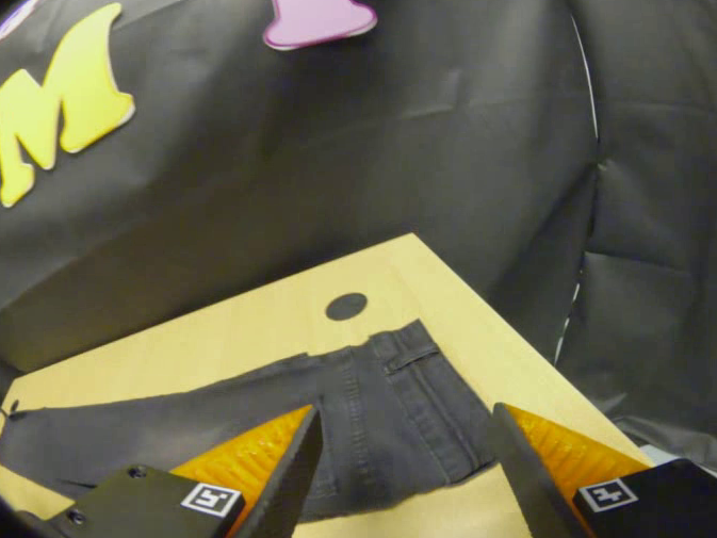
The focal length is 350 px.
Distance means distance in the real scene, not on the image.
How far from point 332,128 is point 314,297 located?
257 mm

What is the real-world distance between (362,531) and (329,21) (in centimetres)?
59.2

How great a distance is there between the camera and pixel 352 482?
0.185 meters

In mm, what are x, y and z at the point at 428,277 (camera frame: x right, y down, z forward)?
(81, 11, 389)

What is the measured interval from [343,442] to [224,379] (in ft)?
0.562

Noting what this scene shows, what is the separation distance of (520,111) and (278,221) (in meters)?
0.415

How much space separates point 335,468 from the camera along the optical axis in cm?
19.9

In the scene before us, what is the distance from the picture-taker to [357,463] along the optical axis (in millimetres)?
197

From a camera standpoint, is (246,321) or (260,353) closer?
(260,353)

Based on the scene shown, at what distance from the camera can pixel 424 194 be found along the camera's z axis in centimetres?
49.7

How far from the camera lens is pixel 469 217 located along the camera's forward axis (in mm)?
514

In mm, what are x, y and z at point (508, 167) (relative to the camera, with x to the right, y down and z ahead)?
(232, -183, 478)

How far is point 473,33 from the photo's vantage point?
37.2 cm

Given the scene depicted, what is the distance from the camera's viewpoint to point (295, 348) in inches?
13.48

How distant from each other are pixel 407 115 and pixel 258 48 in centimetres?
23.9

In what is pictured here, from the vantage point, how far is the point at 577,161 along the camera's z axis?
18.60 inches

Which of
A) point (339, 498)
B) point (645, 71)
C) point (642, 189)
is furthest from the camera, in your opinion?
point (642, 189)

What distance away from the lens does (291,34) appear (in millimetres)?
346

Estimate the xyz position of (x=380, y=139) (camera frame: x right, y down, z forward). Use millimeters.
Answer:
(27, -207, 448)

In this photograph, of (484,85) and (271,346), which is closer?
(271,346)

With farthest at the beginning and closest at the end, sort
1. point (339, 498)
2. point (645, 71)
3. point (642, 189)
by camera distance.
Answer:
point (642, 189) > point (645, 71) > point (339, 498)

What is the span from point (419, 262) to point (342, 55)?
33.8 centimetres

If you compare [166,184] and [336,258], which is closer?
[166,184]
